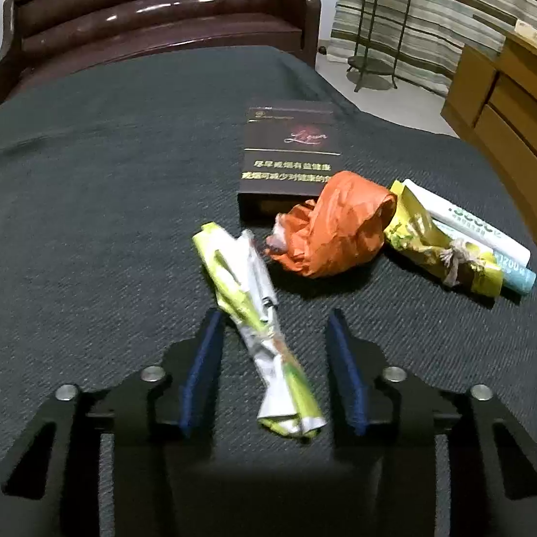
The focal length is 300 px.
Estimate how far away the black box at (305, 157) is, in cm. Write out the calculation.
Actual size ≈ 5.5 cm
Edge pixels: (242, 163), (341, 154)
Apparent size = √((341 − 242)² + (163 − 154)²) = 99 px
Depth = focal length × actual size ÷ apparent size = 300 × 5.5 ÷ 99 = 16.7 cm
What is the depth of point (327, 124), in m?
0.177
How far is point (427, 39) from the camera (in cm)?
136.4
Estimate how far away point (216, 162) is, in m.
0.189
